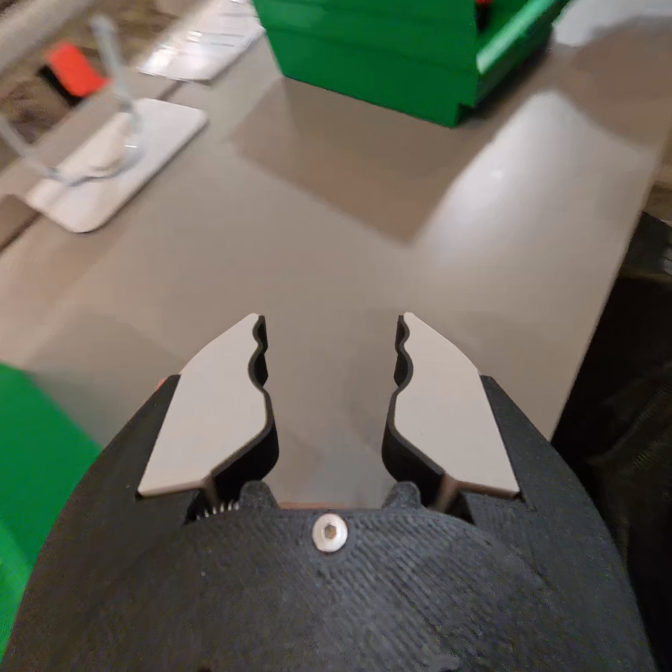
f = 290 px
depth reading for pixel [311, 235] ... 266 mm
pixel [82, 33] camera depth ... 2814 mm
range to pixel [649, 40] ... 276 mm
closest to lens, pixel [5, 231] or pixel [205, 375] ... pixel [205, 375]
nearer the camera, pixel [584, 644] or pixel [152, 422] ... pixel [584, 644]
